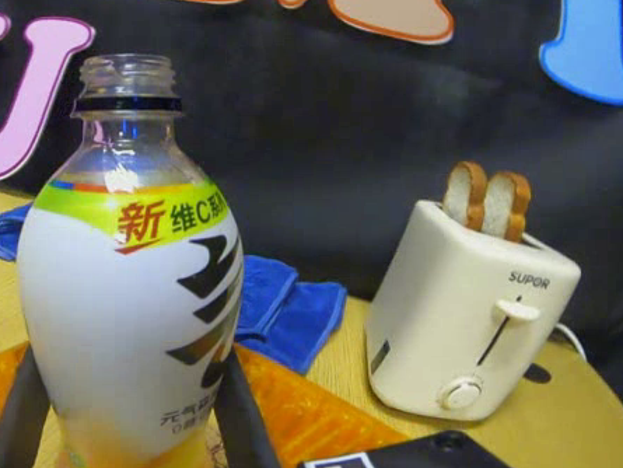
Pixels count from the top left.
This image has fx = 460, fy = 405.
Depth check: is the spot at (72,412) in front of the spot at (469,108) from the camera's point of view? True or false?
true
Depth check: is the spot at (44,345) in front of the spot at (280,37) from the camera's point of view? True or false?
true
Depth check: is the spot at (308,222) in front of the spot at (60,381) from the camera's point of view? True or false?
false
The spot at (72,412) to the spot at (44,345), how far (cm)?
2.6 cm
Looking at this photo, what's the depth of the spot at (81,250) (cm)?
9.0 cm
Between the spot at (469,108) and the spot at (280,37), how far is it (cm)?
24.8 cm
